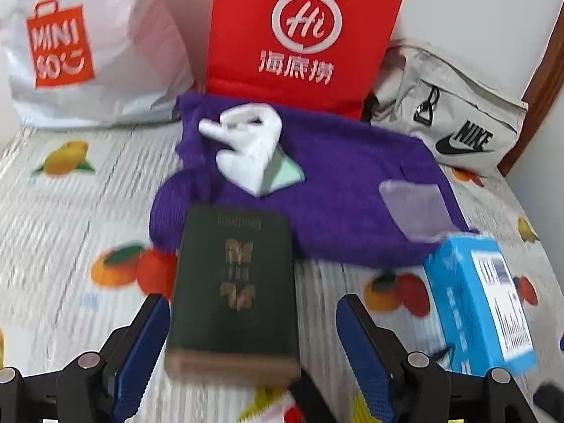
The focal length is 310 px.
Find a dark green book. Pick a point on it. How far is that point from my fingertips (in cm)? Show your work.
Where the fingertips would meet: pixel (252, 300), depth ≈ 13.1 cm
Dark green book: pixel (234, 330), depth ≈ 16.7 cm
Ahead = object depth − fingertip depth = 16.7 − 13.1 = 3.6 cm
Right of the fingertips ≈ -1.0 cm
Down from the fingertips ≈ 2.8 cm
Total distance = √(ahead² + right² + down²) = √(3.6² + (-1.0)² + 2.8²) = 4.7 cm
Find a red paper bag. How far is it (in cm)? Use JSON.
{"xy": [306, 8], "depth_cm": 29.1}
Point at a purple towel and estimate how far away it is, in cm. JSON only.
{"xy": [339, 217], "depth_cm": 31.8}
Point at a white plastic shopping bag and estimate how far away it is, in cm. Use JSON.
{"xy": [96, 51], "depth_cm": 24.4}
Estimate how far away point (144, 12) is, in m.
0.24
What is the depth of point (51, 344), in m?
0.19
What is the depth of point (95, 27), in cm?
22.3
